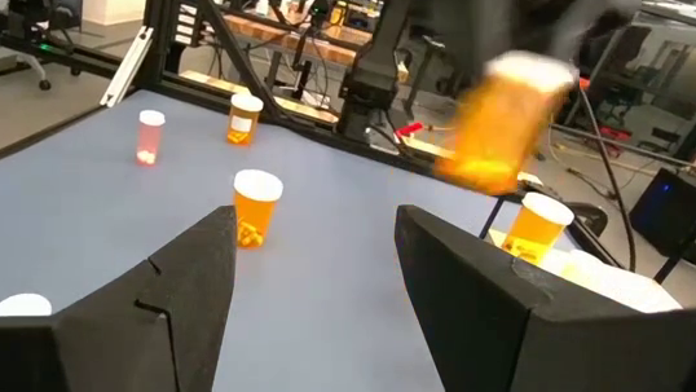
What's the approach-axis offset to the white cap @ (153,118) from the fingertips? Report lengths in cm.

37.2 cm from the fingertips.

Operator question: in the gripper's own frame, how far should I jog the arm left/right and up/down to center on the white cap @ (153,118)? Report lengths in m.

Move 0.166 m left and 0.074 m down.

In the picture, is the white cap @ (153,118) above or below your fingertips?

In the picture, the white cap @ (153,118) is above the fingertips.

